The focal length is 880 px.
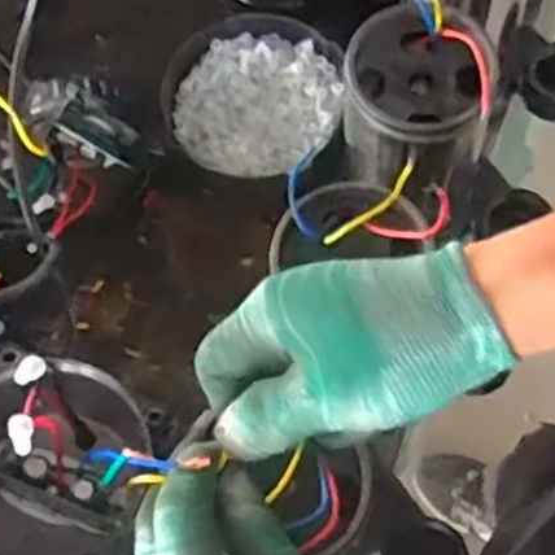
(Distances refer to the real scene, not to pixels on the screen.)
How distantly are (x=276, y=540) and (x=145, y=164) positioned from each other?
0.374 m

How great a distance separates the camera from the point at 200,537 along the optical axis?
34.9cm

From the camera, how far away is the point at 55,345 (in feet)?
2.197

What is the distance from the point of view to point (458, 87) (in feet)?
1.783

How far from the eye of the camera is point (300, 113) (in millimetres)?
688

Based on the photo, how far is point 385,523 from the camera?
0.575 meters

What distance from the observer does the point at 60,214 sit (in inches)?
25.65

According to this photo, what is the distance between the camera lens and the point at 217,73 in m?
0.710

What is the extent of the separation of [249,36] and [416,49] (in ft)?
0.643

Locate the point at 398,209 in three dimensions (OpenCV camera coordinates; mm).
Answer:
(69, -38, 497)

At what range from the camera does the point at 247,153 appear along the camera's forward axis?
2.229 feet

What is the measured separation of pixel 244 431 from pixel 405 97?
263mm

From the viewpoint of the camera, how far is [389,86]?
1.767 ft

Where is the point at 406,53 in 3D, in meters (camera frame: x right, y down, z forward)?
(0.082, -0.140, 0.554)

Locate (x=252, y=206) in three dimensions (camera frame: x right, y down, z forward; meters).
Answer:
(-0.019, -0.054, 0.676)

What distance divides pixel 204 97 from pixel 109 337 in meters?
0.205

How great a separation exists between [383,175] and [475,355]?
0.249 meters
